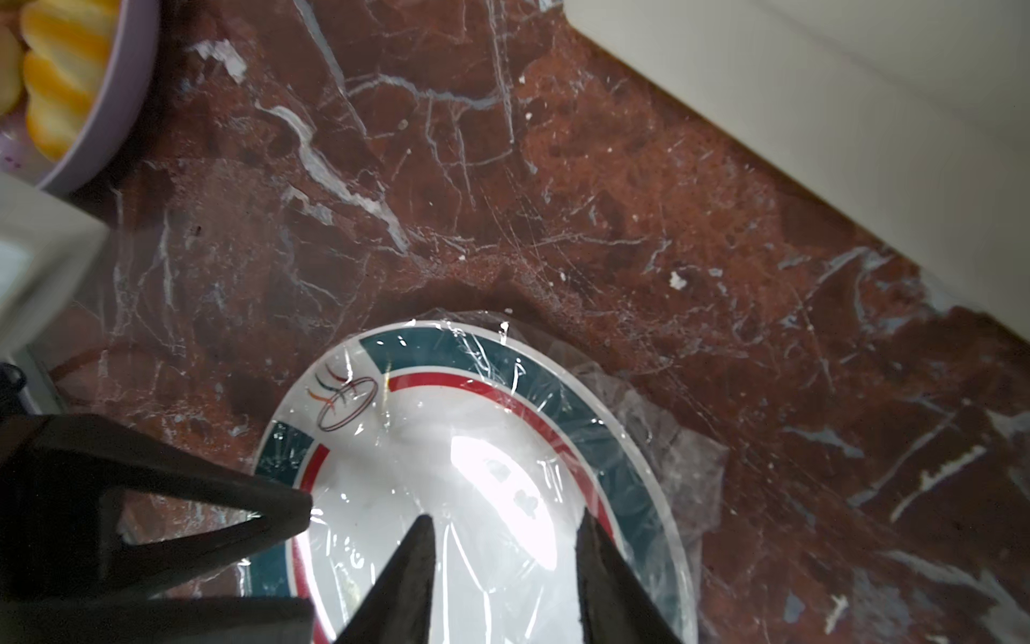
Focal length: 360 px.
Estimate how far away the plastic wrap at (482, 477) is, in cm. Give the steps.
Real size ≈ 18.8 cm
Opposite edges: (255, 473), (720, 482)
Size in pixels = √((720 − 255)² + (482 − 473)²) = 465 px
Distance = focal length × real size ÷ size in pixels = 360 × 18.8 ÷ 465 = 14.6 cm
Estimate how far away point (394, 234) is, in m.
0.169
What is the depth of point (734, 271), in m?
0.127
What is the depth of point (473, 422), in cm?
14.1
